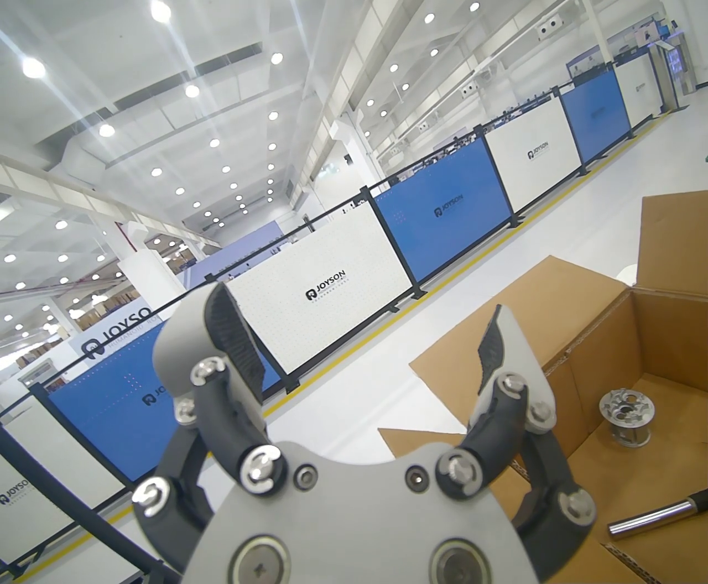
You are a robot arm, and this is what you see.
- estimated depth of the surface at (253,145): 10.9 meters
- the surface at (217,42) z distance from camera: 6.4 meters
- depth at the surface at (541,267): 0.4 meters
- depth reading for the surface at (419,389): 1.5 meters
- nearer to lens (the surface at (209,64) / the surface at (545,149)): the surface at (545,149)
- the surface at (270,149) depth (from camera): 11.7 meters
